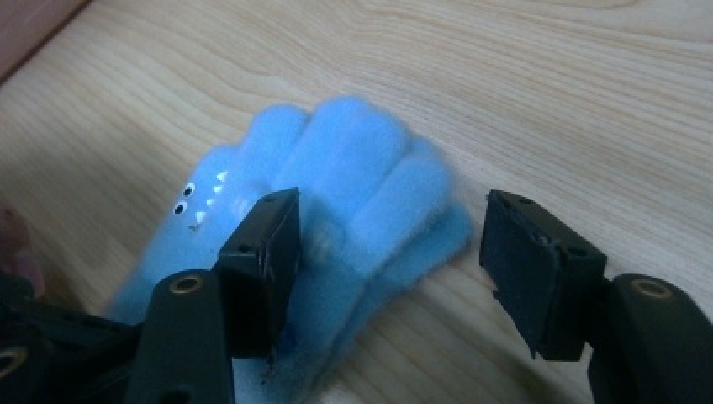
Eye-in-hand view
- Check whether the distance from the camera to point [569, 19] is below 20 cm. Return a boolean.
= true
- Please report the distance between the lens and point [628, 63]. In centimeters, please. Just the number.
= 12
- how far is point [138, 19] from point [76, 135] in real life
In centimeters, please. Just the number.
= 7
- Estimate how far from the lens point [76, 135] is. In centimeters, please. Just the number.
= 17
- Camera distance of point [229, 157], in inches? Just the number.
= 4
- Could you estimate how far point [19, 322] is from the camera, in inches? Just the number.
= 3
